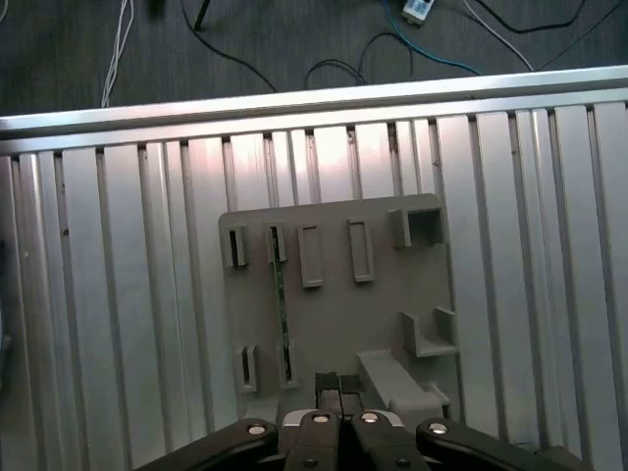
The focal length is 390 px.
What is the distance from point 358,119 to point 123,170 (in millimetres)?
229

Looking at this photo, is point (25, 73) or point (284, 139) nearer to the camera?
point (284, 139)

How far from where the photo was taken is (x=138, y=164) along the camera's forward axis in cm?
36.6

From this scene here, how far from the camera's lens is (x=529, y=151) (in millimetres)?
376

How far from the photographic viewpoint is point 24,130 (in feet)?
1.187

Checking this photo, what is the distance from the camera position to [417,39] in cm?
125.0

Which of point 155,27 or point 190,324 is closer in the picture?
point 190,324

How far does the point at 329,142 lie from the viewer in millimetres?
372

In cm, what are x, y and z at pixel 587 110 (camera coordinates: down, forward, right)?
(-13.1, 38.4, 27.5)

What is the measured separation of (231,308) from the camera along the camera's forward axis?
0.359m

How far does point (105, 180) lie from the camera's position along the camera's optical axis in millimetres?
371

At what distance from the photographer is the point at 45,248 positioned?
362 mm

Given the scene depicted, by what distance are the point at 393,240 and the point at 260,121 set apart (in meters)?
0.169

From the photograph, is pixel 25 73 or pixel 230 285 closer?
pixel 230 285

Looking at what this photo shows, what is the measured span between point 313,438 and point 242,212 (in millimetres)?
277

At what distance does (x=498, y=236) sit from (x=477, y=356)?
11.7cm

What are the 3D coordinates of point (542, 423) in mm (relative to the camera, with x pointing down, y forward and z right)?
(177, 374, 223)
